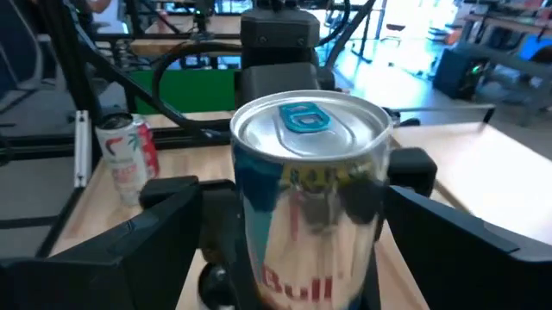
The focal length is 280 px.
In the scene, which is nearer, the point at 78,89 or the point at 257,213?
the point at 257,213

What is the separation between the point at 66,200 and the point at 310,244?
63.0 cm

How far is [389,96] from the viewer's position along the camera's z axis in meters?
3.261

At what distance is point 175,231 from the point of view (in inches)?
3.21

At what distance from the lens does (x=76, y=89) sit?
0.529m

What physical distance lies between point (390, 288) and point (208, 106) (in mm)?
1368

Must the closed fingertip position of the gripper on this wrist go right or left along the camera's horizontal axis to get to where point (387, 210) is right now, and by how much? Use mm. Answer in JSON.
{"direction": "right", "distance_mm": 33}

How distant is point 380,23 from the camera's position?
4782mm

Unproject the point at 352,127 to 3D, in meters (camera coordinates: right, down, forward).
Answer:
(0.023, -0.008, 0.084)

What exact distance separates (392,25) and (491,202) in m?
5.307

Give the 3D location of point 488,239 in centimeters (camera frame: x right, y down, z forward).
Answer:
(5.0, 2.0, 6.5)

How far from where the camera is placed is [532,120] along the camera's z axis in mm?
2814

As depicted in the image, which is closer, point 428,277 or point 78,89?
point 428,277

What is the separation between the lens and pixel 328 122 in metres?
0.087

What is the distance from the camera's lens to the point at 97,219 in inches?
18.27

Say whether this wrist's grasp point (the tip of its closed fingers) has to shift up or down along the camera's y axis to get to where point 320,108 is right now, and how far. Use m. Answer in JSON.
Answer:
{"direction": "up", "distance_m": 0.034}

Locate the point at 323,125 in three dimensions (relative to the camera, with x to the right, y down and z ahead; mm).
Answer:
(15, -9, 86)

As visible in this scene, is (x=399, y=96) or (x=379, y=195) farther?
(x=399, y=96)

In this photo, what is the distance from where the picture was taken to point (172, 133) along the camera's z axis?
672 millimetres

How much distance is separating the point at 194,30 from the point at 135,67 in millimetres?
398

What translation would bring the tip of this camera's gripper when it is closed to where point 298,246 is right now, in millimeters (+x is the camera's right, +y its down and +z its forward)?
(-3, 9, -26)

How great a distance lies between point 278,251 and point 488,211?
32.4 centimetres

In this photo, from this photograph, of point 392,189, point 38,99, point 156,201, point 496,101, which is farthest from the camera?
point 496,101

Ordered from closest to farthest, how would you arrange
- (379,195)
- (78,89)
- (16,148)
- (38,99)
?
(379,195) → (78,89) → (16,148) → (38,99)

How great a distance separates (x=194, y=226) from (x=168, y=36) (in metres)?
1.728

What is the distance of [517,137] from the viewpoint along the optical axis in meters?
2.535

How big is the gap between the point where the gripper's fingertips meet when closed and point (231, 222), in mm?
61
